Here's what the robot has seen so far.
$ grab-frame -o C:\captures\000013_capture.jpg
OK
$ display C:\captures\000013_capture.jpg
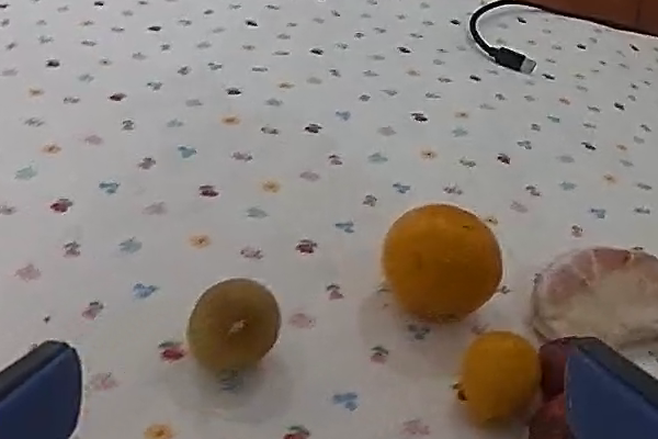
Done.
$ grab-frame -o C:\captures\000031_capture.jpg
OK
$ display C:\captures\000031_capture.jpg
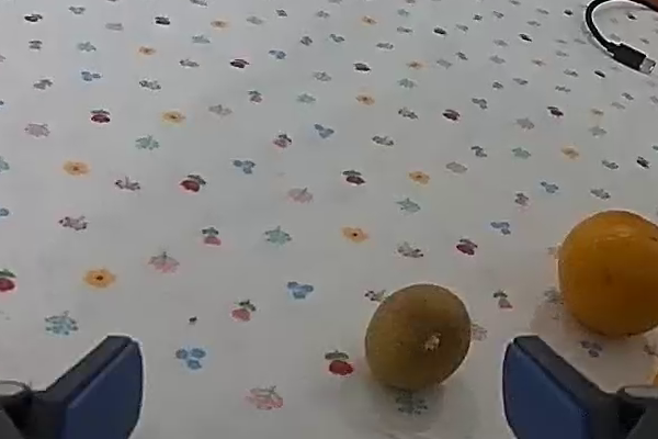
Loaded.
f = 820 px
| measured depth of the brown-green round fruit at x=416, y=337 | 19.2 cm |
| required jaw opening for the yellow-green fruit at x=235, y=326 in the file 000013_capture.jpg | 2.9 cm |
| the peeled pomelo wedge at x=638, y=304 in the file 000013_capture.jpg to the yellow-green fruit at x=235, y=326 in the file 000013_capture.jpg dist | 14.5 cm |
